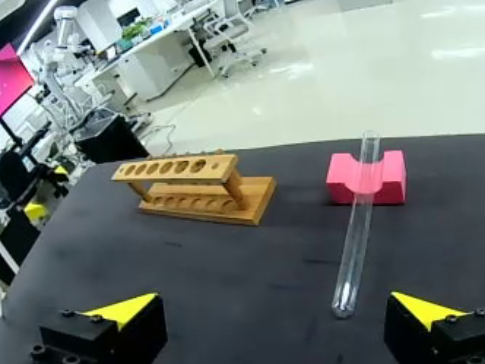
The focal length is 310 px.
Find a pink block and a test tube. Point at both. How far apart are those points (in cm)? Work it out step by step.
Pink block: at (342, 179), depth ≈ 31.6 cm
Test tube: at (358, 222), depth ≈ 30.5 cm
Gap across the image ≈ 4.7 cm
Depth gap = 31.6 − 30.5 = 1.1 cm
Total distance = √(gap across the image² + depth gap²) = √(4.7² + 1.1²) = 4.8 cm
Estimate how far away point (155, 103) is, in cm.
346.8
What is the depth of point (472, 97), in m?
1.544
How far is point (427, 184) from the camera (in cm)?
31.1
